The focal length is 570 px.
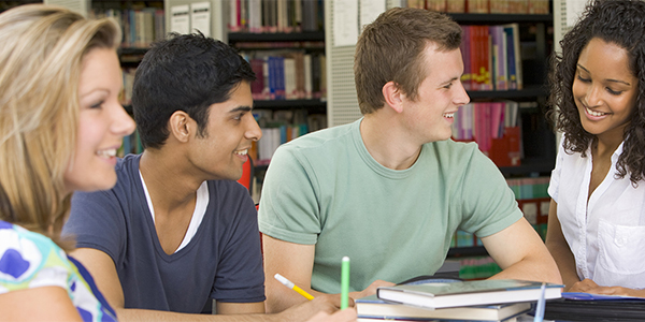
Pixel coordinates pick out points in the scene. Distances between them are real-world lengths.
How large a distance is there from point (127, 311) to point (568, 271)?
1.22m

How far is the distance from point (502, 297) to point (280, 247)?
635 millimetres

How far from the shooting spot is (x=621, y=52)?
4.69 ft

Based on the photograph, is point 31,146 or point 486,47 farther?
point 486,47

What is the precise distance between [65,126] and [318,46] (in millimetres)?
3482

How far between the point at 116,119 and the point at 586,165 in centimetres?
131

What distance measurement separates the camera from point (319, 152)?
1460mm

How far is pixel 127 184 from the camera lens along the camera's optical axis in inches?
48.4

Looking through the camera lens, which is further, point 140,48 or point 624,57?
point 140,48

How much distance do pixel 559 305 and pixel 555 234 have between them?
32.3 inches

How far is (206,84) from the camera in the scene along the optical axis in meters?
1.25

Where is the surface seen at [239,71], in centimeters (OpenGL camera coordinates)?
(-19, 20, -129)

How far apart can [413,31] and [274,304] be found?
773mm

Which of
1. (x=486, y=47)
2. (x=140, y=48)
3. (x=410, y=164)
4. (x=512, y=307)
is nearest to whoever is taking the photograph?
(x=512, y=307)

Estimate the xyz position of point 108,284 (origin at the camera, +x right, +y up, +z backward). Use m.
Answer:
(-0.39, -0.23, -1.05)

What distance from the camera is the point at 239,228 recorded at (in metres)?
1.36

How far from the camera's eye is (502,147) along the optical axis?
3.44 metres

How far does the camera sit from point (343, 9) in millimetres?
3068

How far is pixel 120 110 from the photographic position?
800 mm

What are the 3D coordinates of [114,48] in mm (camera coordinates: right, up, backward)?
(-289, 156, -798)

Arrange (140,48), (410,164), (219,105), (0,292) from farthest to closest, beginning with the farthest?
(140,48)
(410,164)
(219,105)
(0,292)

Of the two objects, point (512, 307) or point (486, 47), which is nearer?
point (512, 307)

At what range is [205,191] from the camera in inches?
53.3
